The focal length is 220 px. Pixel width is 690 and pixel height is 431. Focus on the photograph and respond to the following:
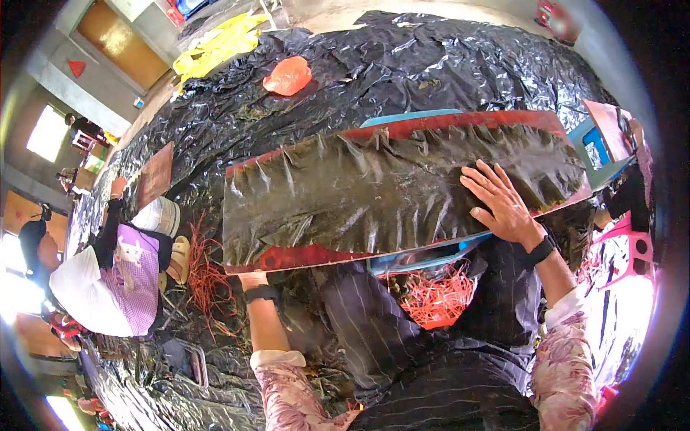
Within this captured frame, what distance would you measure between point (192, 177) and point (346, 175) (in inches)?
43.16

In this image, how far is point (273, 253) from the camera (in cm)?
38.9

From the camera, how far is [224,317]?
2.716 feet

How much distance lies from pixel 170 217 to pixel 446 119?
1290 millimetres

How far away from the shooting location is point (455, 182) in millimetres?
344

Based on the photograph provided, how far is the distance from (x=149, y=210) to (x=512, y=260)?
4.572 feet

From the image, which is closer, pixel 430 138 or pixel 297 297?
pixel 430 138

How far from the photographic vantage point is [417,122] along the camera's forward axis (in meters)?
0.393

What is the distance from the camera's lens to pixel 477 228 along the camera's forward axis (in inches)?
12.44

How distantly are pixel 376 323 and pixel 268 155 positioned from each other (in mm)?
401

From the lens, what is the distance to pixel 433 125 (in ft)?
1.244

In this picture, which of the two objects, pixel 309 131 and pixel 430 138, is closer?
pixel 430 138

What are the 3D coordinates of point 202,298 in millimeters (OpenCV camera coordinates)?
(-604, 403, 865)

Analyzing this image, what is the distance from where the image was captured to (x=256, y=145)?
3.434ft

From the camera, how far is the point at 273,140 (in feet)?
3.409

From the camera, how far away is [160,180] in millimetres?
685

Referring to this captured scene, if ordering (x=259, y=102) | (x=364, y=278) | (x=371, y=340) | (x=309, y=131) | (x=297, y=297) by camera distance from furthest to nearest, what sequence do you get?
(x=259, y=102), (x=309, y=131), (x=297, y=297), (x=364, y=278), (x=371, y=340)

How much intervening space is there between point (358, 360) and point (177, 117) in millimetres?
1898

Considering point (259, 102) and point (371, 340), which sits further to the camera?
point (259, 102)

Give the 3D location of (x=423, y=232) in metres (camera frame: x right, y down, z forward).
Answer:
(0.152, 0.030, 0.338)

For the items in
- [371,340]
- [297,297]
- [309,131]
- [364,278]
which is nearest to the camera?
[371,340]

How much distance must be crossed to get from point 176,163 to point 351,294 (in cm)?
140.3

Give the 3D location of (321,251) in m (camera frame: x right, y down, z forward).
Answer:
(-0.015, 0.065, 0.371)
